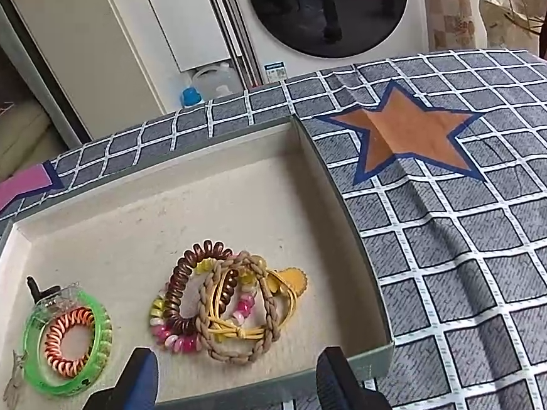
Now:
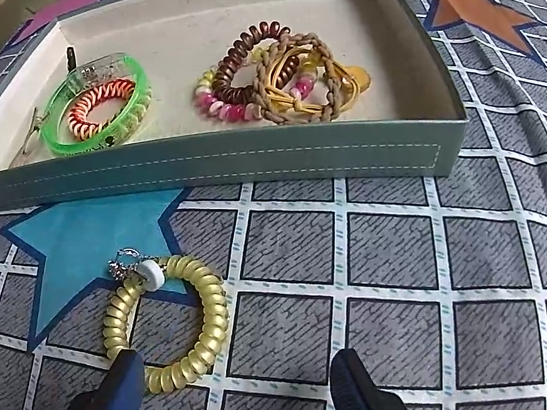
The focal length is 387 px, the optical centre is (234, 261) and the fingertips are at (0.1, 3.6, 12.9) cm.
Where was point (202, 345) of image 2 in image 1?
out of view
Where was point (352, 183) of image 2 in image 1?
[298, 403]
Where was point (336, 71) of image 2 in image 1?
[273, 283]
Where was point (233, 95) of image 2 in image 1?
[183, 327]
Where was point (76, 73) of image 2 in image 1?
[41, 306]
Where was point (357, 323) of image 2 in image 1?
out of view
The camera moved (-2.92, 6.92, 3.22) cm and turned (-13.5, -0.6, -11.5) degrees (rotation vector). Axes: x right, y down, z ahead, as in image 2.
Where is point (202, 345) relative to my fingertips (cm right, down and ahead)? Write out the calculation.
Match in image 1: out of view, so can't triangulate
Depth by eye ≈ 14.0 cm
Right of the camera = (x − centre x) × depth / focal length = (202 − 234) × 14.0 / 387 = -1.2 cm
Down from the camera = (y − centre y) × depth / focal length = (345 − 261) × 14.0 / 387 = 3.0 cm
Offset = (right, down, depth) − fingertips = (-1.2, 3.0, 14.0) − (0.1, 3.6, 12.9) = (-1.3, -0.6, 1.1) cm
Is that point where the fingertips would close? maybe
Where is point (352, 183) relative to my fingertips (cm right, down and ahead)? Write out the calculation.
Match in image 1: (298, 403)
Lens distortion: too large to triangulate
Depth by eye ≈ 17.0 cm
Right of the camera ≈ 5.4 cm
Down from the camera ≈ -3.6 cm
Offset = (right, down, depth) − fingertips = (5.4, -3.6, 17.0) − (0.1, 3.6, 12.9) = (5.3, -7.2, 4.1) cm
Is that point where the fingertips would close? no
